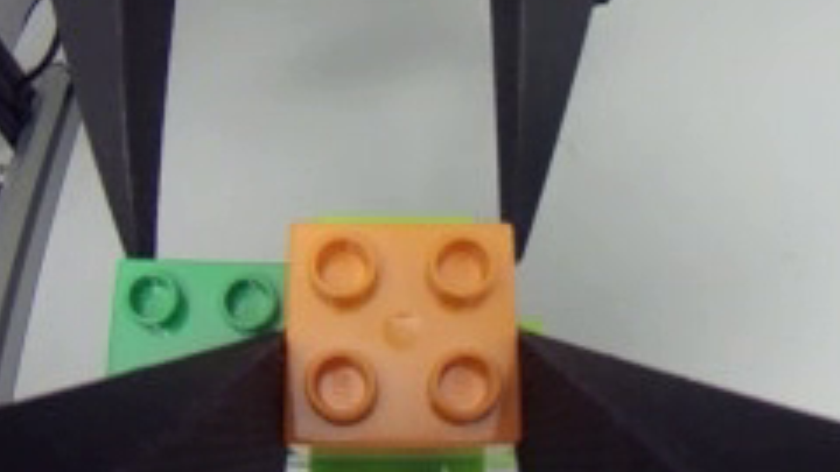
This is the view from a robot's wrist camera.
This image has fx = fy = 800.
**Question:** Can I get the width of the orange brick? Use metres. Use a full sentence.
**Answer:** The orange brick is roughly 0.03 meters across.

